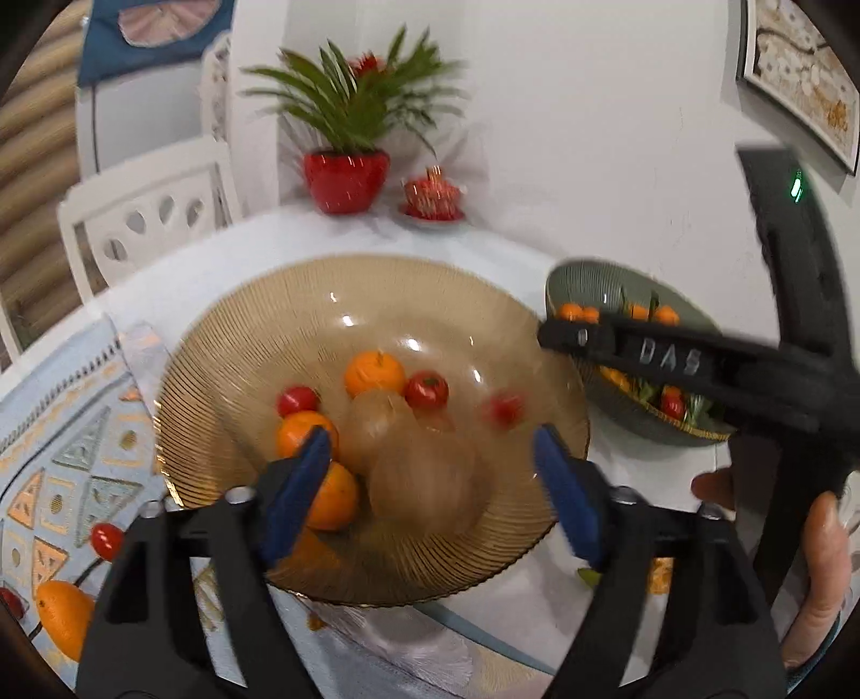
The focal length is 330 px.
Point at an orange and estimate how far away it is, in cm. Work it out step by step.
Location: (371, 370)
Edges: (344, 375), (404, 371)
Size in pixels = sqrt((404 - 344)**2 + (375 - 371)**2) = 60 px
Physical size ~ 4.4 cm
Distance = focal length * physical size / size in pixels = 330 * 4.4 / 60 = 24.2 cm
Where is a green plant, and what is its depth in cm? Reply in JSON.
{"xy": [353, 102], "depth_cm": 39.4}
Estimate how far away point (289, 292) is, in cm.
25.6
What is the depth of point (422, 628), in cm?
12.4
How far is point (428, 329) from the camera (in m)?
0.289
